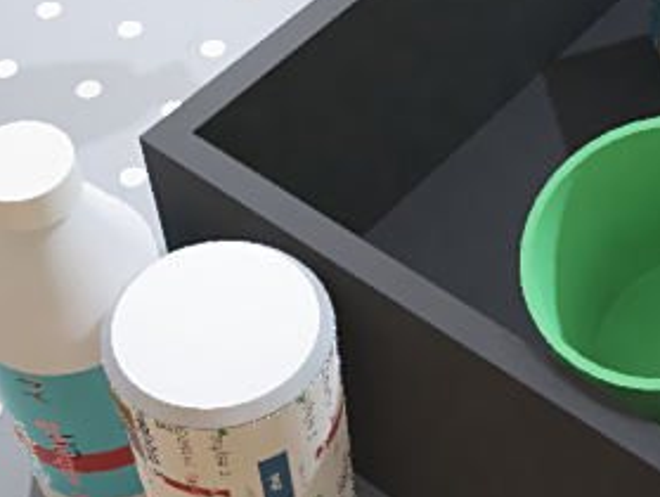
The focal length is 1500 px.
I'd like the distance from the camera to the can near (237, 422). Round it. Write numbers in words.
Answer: Forty-one centimetres
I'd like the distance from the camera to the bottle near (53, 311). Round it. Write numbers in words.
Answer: Forty-four centimetres
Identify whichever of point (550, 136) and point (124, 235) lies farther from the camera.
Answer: Point (550, 136)
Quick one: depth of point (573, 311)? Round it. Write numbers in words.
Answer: Forty-seven centimetres
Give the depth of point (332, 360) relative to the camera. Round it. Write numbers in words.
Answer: Forty-three centimetres
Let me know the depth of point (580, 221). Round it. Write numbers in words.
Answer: Forty-five centimetres
